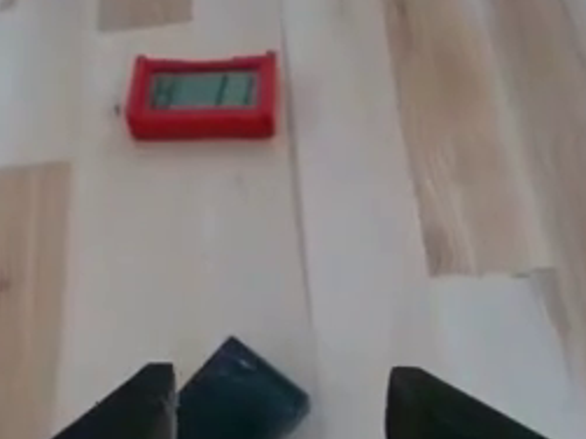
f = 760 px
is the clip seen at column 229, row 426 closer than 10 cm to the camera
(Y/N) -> N
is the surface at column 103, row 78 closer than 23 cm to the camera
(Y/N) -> N
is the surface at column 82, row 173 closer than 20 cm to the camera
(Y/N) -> N
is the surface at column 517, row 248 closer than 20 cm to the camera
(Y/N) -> N
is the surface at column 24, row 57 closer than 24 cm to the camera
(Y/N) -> N
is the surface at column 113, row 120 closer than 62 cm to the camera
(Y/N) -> Y
